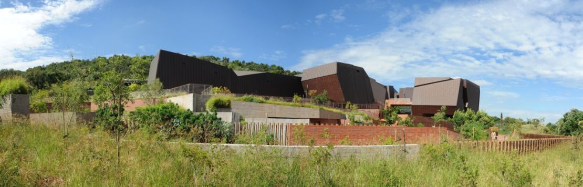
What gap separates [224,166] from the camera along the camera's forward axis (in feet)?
16.5

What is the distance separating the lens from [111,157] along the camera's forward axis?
519 cm

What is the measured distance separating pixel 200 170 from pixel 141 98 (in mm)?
25965

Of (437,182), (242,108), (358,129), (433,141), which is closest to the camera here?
(437,182)

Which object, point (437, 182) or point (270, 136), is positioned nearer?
point (437, 182)

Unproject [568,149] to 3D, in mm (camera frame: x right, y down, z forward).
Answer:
(10285, 2080, 12367)

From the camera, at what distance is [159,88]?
29.1 metres

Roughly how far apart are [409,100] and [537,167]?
45.2 meters

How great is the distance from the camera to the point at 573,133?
20.4 m

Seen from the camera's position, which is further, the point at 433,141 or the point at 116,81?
the point at 433,141

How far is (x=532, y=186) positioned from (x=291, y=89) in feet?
140

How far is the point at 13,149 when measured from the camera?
595 centimetres

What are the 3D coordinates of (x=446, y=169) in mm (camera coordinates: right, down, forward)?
(3155, 1548, 6781)

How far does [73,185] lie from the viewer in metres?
4.56

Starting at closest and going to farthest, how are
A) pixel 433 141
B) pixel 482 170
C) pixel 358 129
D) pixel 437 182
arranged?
pixel 437 182
pixel 482 170
pixel 433 141
pixel 358 129

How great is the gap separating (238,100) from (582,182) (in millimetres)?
22953

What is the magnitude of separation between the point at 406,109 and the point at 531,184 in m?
48.1

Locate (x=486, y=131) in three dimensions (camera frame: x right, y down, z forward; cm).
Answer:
(1161, 223, 1978)

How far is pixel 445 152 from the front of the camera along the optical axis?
25.5 ft

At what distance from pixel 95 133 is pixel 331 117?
25342 mm

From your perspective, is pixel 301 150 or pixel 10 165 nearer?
pixel 10 165

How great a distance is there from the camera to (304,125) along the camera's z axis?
12164 mm

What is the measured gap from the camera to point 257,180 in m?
4.90
